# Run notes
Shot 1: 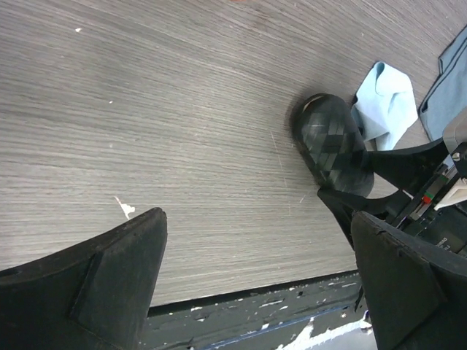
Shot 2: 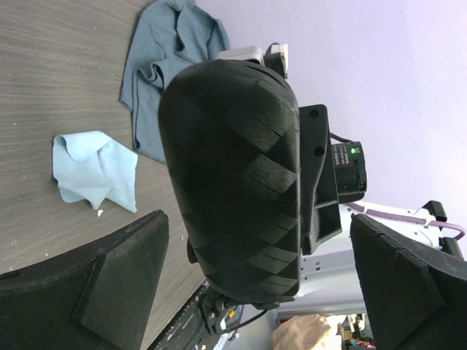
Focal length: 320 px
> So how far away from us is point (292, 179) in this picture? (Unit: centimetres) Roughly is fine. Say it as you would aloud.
thirteen centimetres
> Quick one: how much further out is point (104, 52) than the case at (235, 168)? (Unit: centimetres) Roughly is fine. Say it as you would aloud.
thirty-four centimetres
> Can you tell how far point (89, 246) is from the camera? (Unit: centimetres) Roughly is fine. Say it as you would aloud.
ten centimetres
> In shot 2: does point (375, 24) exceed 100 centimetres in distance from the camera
no
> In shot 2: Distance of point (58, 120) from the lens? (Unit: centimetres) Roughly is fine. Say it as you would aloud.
thirty-seven centimetres
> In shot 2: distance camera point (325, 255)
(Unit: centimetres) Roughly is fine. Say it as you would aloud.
fifty-four centimetres
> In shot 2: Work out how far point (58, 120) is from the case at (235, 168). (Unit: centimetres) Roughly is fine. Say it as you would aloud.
thirty-two centimetres
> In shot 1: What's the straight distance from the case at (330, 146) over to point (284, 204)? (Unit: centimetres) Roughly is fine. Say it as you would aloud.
eight centimetres
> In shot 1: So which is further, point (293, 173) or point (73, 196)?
point (293, 173)
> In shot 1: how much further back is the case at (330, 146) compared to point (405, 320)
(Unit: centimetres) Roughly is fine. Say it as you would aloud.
twenty-one centimetres
